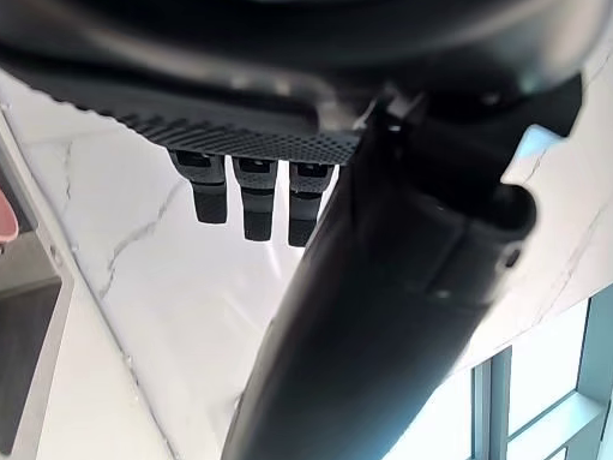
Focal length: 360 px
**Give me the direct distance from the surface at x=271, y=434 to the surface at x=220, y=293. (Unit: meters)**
0.643 meters

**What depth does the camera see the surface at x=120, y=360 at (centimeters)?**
59.6 centimeters

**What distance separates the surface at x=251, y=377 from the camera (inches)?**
3.1 inches

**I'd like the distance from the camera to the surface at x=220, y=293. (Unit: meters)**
0.689 meters

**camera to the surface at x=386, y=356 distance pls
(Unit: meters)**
0.060 meters

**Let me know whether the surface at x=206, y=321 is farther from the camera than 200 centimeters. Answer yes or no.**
No

